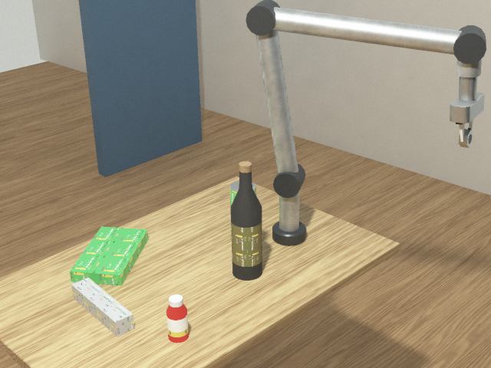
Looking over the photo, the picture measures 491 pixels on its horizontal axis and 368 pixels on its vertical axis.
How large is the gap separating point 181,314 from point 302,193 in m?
2.55

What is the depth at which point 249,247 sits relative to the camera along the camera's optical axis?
1782mm

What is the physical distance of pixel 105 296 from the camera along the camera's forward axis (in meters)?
1.70

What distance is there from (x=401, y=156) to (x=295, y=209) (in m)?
2.52

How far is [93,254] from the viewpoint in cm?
188.7

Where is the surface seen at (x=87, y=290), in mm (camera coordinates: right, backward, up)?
(-371, -1725, -250)

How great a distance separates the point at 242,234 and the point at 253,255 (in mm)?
67

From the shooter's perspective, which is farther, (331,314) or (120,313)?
(331,314)

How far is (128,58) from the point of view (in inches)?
164.77

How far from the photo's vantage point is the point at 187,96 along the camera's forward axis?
459.3 centimetres

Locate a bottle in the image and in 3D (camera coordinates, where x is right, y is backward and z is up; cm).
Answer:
[177, 320], at (-14.6, -157.8, -29.3)

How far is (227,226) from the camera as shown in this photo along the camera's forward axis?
207.6cm

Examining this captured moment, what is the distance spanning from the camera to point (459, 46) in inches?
64.49

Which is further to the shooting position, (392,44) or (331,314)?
(331,314)

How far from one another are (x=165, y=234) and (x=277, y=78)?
1.823 feet

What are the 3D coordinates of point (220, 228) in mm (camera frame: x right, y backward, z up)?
(-70, -2065, -126)

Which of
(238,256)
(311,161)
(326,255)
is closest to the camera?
(238,256)

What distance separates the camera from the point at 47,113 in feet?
17.52
